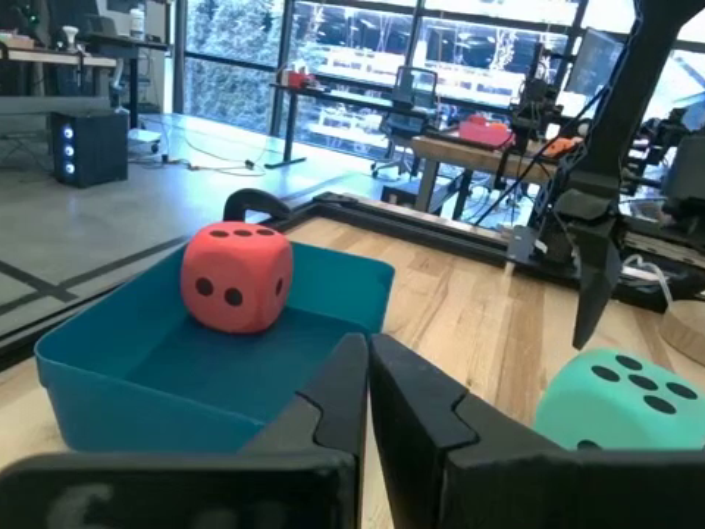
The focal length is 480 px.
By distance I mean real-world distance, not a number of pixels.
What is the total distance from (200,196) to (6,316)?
1924mm

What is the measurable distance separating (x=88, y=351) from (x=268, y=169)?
13.855 ft

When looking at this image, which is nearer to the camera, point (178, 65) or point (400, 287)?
point (400, 287)

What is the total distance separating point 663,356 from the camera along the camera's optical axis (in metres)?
0.531

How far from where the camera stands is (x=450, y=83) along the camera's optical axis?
417.0cm

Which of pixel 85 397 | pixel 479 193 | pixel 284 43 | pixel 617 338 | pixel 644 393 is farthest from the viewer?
pixel 284 43

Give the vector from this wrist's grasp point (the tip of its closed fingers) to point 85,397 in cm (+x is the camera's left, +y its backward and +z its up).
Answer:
(14.8, -13.7, -5.1)

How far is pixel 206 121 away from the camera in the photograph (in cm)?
509.7

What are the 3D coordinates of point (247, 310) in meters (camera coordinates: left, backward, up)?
(0.090, -0.402, -0.039)

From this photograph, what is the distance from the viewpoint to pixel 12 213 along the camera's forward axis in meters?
2.639

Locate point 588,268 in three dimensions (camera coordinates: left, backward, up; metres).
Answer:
(-0.155, -0.321, -0.002)

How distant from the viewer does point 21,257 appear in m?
2.195

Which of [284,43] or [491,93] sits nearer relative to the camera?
[491,93]

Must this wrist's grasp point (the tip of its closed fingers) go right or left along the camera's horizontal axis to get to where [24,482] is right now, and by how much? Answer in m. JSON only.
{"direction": "left", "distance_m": 0.029}

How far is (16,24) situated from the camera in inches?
119.77

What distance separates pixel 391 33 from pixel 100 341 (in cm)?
451.2

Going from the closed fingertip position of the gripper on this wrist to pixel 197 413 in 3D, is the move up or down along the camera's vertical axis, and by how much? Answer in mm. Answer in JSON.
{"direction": "down", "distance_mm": 55}

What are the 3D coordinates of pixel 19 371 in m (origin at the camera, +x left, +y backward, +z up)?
(0.238, -0.324, -0.076)

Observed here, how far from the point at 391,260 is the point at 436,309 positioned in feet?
0.435

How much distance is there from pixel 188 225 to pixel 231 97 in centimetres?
249.7

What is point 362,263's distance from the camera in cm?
45.4

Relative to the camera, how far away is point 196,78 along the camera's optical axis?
196.05 inches

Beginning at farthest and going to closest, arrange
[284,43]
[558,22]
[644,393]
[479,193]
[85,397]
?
[284,43]
[558,22]
[479,193]
[644,393]
[85,397]

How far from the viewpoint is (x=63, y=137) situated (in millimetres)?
3136

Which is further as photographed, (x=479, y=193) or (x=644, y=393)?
(x=479, y=193)

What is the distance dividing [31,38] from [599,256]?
382.3cm

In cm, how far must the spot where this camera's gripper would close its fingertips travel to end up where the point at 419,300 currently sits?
45.1
